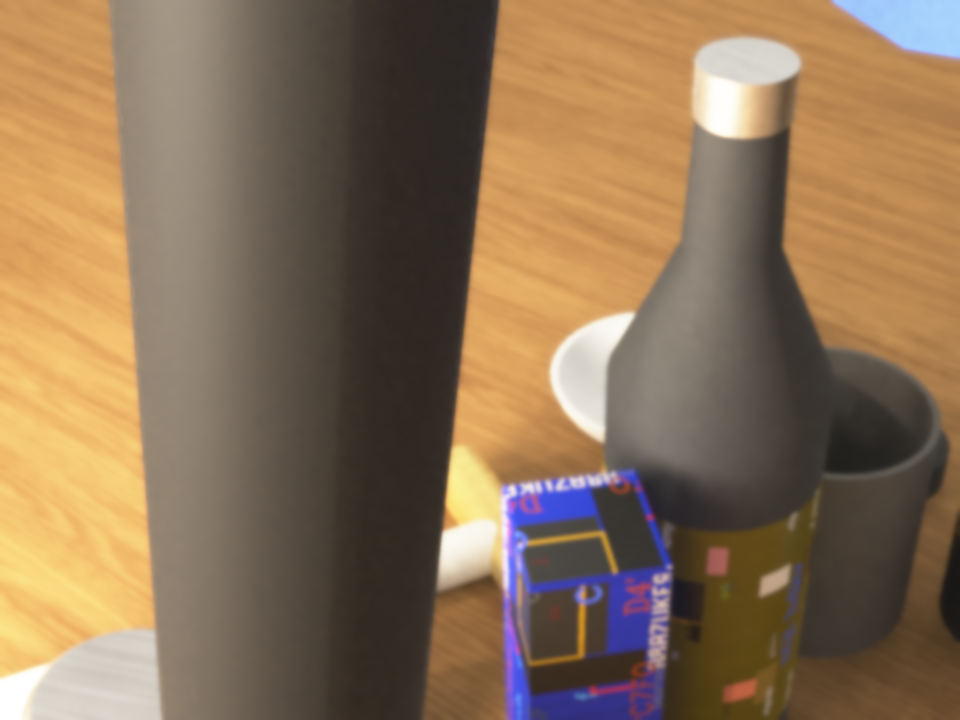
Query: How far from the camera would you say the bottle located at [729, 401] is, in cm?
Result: 48.4 centimetres
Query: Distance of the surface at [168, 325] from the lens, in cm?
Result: 25.4 centimetres
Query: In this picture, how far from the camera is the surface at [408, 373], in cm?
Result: 25.9 centimetres
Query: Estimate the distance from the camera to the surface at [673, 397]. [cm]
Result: 49.0 centimetres
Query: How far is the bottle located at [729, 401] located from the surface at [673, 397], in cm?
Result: 1.8 centimetres
